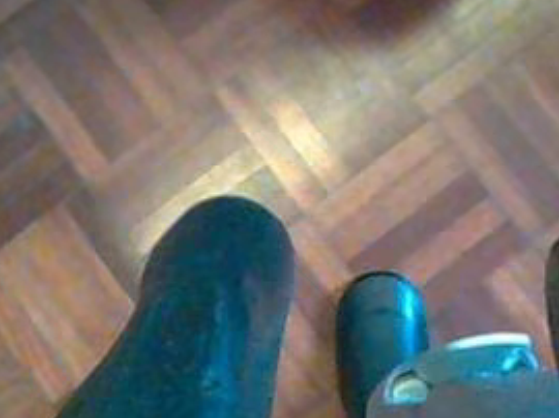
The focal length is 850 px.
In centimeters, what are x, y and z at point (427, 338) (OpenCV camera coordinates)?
(11.4, 10.0, 64.0)

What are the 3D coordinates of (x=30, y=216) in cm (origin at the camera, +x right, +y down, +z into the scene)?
(-19.7, 0.6, 69.3)

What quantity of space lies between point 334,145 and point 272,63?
8.4 cm

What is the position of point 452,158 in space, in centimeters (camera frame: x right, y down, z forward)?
(13.7, -4.0, 65.9)

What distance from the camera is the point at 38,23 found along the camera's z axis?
27.69 inches

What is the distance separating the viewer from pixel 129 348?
0.070m

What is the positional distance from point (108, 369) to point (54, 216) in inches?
25.29

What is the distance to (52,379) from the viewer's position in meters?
0.678

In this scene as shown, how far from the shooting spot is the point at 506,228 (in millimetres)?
650

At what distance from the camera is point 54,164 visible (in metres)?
0.694

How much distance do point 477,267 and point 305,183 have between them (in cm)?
15.1

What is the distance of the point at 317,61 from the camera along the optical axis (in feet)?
2.218

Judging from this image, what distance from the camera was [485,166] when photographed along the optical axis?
0.656 m

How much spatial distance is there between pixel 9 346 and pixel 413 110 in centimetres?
36.8

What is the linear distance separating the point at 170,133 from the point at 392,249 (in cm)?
20.0

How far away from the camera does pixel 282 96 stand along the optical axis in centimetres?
67.8

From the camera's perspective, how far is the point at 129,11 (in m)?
0.695

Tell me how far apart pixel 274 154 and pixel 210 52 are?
0.098 metres
